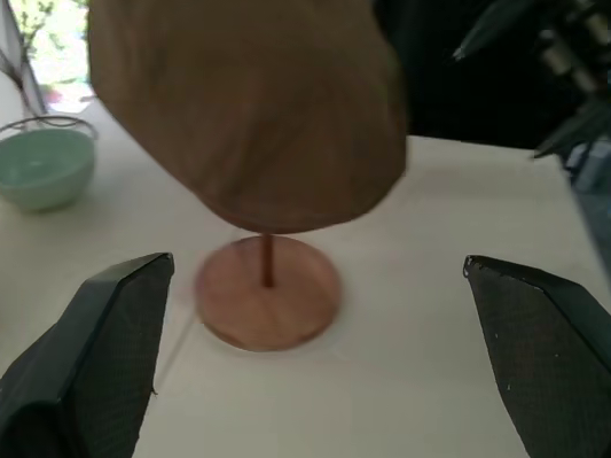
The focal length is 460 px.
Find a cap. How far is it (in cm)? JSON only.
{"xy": [249, 83], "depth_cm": 25.0}
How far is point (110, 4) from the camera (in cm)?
25.7
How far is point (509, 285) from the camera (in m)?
0.08
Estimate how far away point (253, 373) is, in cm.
36.4
